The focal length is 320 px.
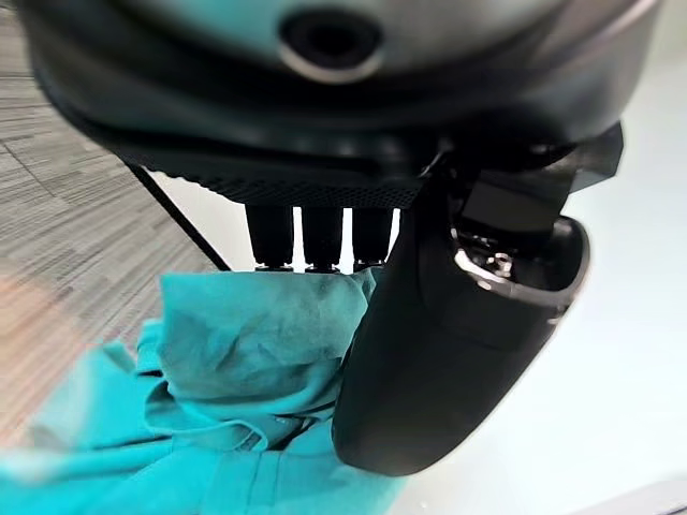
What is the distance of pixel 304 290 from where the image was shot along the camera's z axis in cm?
12.1

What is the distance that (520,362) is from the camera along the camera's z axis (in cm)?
6.2

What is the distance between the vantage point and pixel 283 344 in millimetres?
112

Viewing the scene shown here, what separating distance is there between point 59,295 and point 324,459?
0.896 m

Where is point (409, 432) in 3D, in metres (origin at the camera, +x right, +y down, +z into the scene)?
(0.012, 0.039, 0.078)

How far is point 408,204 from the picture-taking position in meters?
0.108

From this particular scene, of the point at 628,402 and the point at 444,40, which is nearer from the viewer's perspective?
the point at 444,40

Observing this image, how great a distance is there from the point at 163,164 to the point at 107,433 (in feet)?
0.392

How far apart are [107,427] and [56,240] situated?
89.6cm

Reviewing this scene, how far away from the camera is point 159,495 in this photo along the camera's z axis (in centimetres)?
11.1

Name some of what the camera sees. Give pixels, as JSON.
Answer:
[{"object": "teal cloth", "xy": [246, 376]}]

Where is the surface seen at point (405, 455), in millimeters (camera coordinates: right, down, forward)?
(12, 48, 85)

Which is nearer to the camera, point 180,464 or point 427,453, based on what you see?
point 427,453

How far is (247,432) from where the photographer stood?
0.116 m

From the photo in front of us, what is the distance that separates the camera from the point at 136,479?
11.5 cm

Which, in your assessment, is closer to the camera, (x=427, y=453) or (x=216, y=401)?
(x=427, y=453)

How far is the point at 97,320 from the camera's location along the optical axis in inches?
30.19

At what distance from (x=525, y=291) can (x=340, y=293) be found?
76 mm
